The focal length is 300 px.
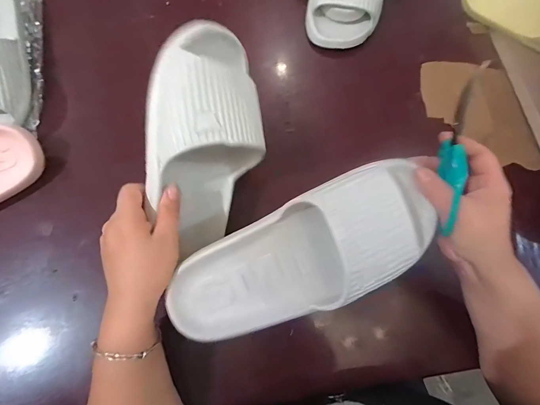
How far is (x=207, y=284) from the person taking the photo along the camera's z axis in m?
0.281

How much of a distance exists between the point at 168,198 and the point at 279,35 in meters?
0.335

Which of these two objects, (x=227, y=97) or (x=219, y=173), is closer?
(x=227, y=97)

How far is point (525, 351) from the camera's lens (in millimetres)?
297

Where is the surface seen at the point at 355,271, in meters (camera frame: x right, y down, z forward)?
(0.068, 0.055, 0.238)

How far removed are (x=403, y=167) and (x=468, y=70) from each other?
0.913ft

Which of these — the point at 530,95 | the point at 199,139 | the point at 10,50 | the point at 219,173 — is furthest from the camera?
the point at 530,95

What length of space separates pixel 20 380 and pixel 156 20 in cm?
60.0

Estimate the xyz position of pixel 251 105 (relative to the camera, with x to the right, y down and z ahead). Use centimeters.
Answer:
(-1.9, -10.0, 31.0)

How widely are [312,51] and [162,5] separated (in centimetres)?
24.6

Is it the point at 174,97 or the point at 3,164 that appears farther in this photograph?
the point at 3,164

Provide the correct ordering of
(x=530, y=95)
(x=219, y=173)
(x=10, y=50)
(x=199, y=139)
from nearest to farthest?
(x=199, y=139), (x=219, y=173), (x=10, y=50), (x=530, y=95)

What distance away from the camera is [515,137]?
431 millimetres

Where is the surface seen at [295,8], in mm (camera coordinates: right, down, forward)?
(40, -310, 479)

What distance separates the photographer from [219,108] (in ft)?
0.916

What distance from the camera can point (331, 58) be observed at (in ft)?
1.506

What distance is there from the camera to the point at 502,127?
43.6cm

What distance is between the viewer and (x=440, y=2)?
50.7 cm

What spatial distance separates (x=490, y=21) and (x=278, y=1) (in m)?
0.331

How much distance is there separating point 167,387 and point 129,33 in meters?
0.476

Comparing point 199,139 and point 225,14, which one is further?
point 225,14

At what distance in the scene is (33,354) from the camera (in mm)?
507

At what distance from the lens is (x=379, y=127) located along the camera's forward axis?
1.505 feet
